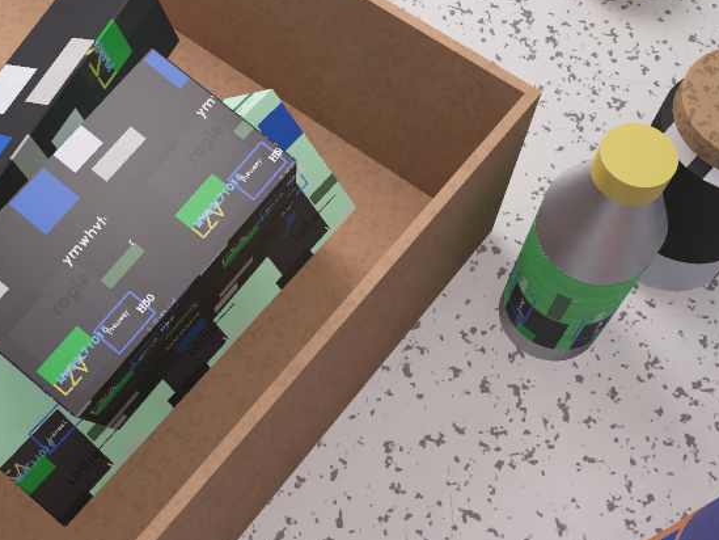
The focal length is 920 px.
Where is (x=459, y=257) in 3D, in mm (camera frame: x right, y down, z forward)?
(51, -6, 476)

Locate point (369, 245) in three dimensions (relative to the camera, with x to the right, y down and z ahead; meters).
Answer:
(0.006, -0.013, 0.500)

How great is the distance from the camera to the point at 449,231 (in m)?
0.417

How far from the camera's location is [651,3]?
1.956 feet

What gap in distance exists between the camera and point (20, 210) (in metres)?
0.310

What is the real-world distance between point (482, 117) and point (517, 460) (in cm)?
16.7

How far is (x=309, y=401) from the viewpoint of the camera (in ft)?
1.252

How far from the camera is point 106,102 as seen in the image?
32.2 cm

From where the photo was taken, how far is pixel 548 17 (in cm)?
58.7

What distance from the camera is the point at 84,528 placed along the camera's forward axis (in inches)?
16.60

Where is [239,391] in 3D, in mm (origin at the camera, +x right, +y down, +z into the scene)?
(-61, 61, 457)

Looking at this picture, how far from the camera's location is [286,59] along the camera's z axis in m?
0.508

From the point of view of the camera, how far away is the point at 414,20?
422mm
